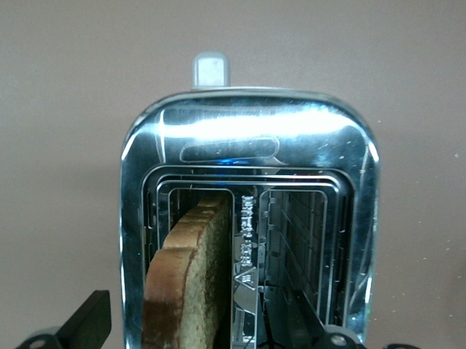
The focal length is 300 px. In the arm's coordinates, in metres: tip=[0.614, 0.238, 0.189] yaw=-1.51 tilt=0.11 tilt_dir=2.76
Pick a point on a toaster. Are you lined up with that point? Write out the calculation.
Toaster: pixel (291, 155)
Spot straight below the gripper: (200, 296)
Offset right in the image ≈ 0.050 m
Offset up in the image ≈ 0.075 m
Image right, in the arm's axes = (cos(yaw), sin(yaw)) = (cos(-1.51), sin(-1.51)) = (0.061, -0.998)
Image up, in the arm's axes = (-sin(yaw), cos(yaw)) = (0.998, 0.061)
Move = offset right × image right + offset up × image up = 0.050 × (0.061, -0.998) + 0.075 × (0.998, 0.061) = (0.078, -0.045) m
Goal = tip + move = (0.614, 0.238) + (0.078, -0.045) = (0.692, 0.193) m
Distance to move = √(0.078² + (-0.045)²) = 0.090 m
Lined up (within 0.02 m)? 0.090 ≥ 0.02, so no
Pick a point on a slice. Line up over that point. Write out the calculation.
Slice: pixel (186, 291)
Spot straight below the gripper: (200, 296)
Offset right in the image ≈ -0.005 m
Offset up in the image ≈ 0.013 m
Image right, in the arm's axes = (cos(yaw), sin(yaw)) = (cos(-1.51), sin(-1.51)) = (0.061, -0.998)
Image up, in the arm's axes = (-sin(yaw), cos(yaw)) = (0.998, 0.061)
Move = offset right × image right + offset up × image up = -0.005 × (0.061, -0.998) + 0.013 × (0.998, 0.061) = (0.013, 0.006) m
Goal = tip + move = (0.614, 0.238) + (0.013, 0.006) = (0.627, 0.244) m
Distance to move = √(0.013² + 0.006²) = 0.014 m
Lined up before the move (within 0.02 m)? 0.014 < 0.02, so yes
